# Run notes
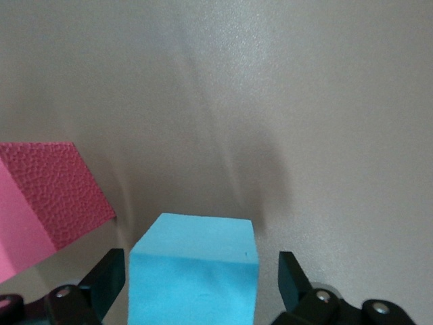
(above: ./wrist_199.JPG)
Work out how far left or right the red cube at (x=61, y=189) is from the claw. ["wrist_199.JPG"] 7.7 centimetres to the left or so.
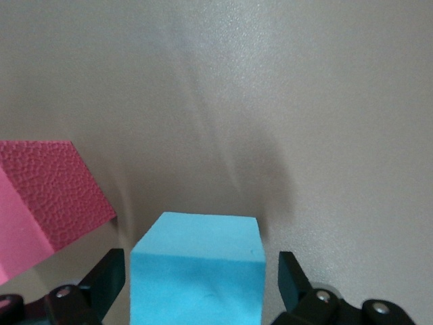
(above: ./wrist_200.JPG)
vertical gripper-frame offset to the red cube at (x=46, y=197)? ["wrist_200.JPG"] Shift 4.9 centimetres up to line up.
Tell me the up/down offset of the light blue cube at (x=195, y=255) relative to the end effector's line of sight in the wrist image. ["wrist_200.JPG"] It's 2.6 centimetres up.
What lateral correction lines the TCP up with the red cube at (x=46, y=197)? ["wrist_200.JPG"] For the red cube at (x=46, y=197): 7.5 centimetres to the left.
